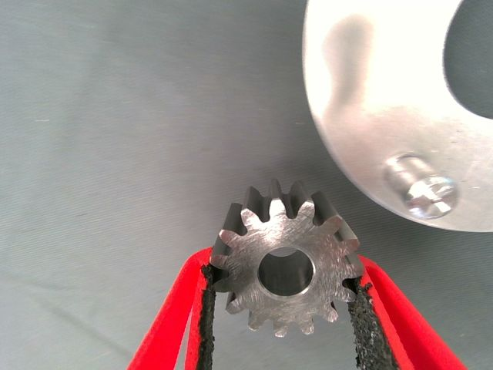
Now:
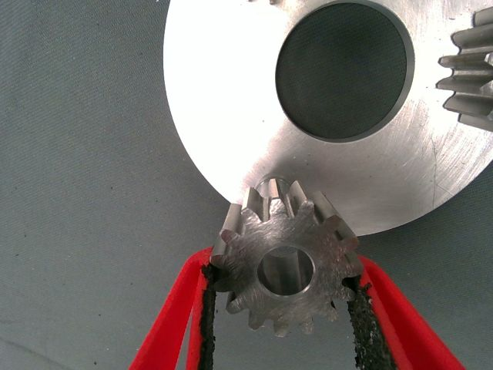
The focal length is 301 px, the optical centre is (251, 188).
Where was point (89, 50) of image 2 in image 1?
out of view
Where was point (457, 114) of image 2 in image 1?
out of view
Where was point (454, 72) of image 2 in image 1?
out of view
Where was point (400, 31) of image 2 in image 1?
out of view
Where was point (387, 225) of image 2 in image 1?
out of view
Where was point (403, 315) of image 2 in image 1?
on the gripper
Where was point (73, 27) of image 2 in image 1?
out of view
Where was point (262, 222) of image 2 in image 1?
moved
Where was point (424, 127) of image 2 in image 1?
out of view
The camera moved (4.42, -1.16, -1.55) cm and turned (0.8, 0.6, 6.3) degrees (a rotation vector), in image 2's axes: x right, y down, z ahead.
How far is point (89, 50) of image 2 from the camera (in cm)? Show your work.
Match in image 1: out of view, so can't triangulate
Estimated depth ≈ 11.9 cm
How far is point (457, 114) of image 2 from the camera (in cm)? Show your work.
Match in image 1: out of view, so can't triangulate
Estimated depth ≈ 11.0 cm
